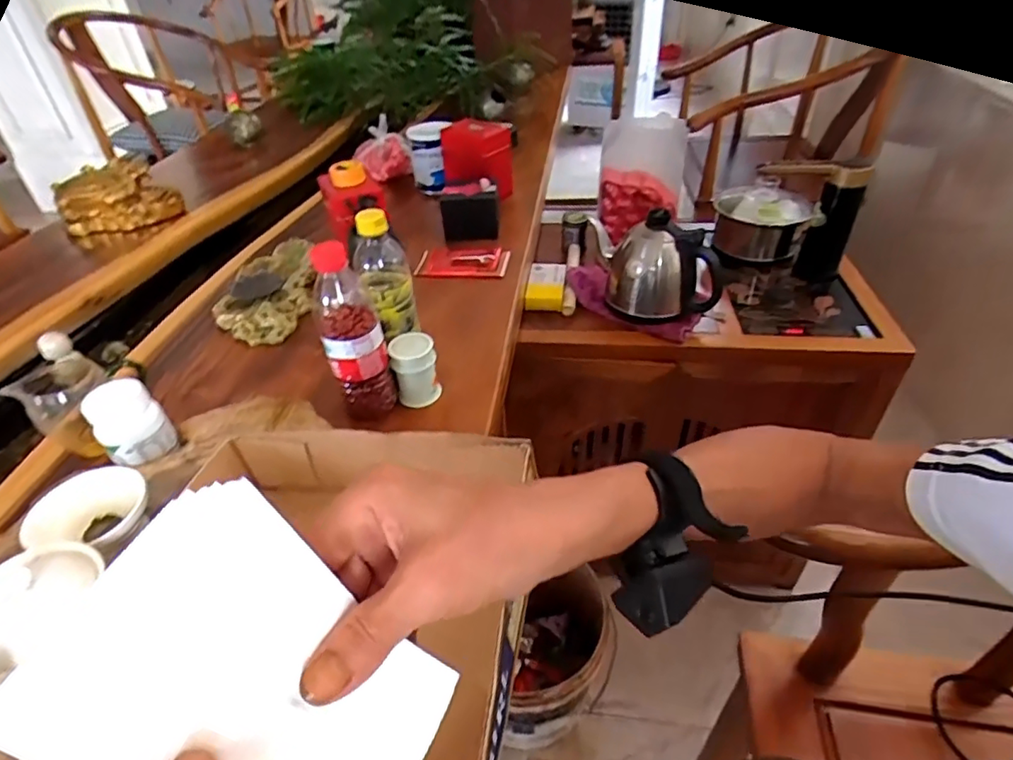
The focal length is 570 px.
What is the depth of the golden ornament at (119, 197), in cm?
110.5
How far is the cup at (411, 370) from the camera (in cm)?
66.7
